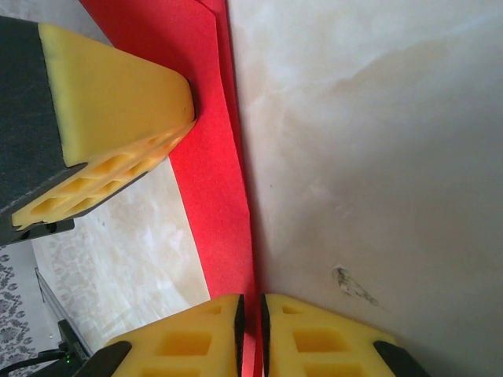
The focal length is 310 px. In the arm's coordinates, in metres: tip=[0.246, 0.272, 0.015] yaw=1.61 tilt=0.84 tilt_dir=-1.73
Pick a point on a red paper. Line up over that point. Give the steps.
Red paper: pixel (178, 34)
Where the gripper would land: (259, 305)
Gap right in the image ~ -0.037 m
Gap up in the image ~ 0.080 m
Image right, in the arm's axes = (cos(yaw), sin(yaw)) = (cos(1.61), sin(1.61)) = (-0.039, 0.999)
Image up, in the arm's axes = (-sin(yaw), cos(yaw)) = (-0.999, -0.039)
Move = gap right * image right + gap up * image up = -0.037 * (-0.039, 0.999) + 0.080 * (-0.999, -0.039) = (-0.078, -0.040) m
New position = tip + move = (0.246, 0.272) + (-0.078, -0.040) = (0.168, 0.232) m
Length of the move = sqrt((-0.078)**2 + (-0.040)**2) = 0.088 m
Lined up to begin with (within 0.02 m)? 0.088 >= 0.02, so no
